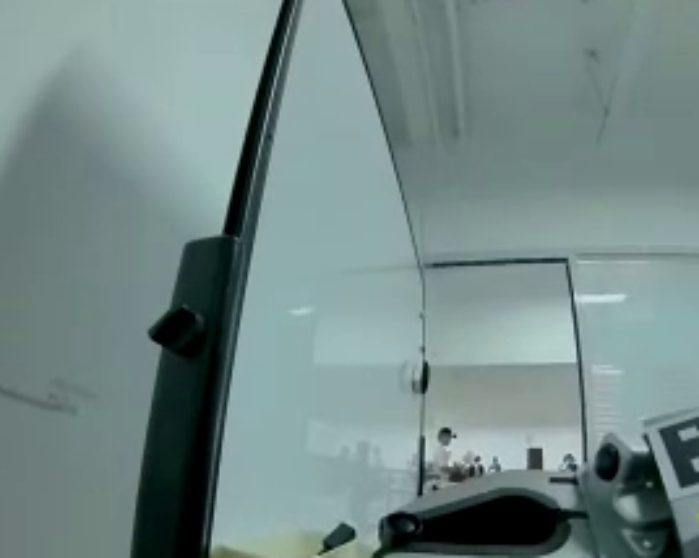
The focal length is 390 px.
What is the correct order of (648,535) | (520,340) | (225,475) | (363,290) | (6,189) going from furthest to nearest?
(520,340) > (363,290) > (6,189) > (225,475) > (648,535)

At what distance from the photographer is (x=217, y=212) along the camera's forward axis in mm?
730

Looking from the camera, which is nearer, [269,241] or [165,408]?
[165,408]

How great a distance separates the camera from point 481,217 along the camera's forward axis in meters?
2.667

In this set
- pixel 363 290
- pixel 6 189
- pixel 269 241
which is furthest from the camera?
pixel 363 290

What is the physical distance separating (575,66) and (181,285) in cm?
312.4

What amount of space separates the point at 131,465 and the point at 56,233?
31.6cm

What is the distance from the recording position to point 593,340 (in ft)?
6.815

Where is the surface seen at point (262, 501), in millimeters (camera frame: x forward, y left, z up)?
(223, 56, -144)

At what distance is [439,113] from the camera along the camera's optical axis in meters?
2.813

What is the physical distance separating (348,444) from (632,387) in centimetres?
219.0

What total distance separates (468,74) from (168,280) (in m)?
2.687

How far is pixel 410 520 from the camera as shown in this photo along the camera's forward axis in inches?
6.75

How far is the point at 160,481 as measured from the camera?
0.151 m

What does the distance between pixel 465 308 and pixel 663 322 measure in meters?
1.212

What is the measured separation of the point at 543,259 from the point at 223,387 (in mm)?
2593

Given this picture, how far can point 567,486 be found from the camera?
179mm

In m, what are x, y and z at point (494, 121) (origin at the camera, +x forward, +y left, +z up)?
(2.895, -1.073, 1.202)

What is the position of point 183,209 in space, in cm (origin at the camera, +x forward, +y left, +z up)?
(63.6, 27.3, 12.3)

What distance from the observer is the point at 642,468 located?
144 millimetres

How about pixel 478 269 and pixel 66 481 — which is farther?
pixel 478 269

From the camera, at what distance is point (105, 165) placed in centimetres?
48.1

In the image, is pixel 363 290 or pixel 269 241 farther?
pixel 363 290
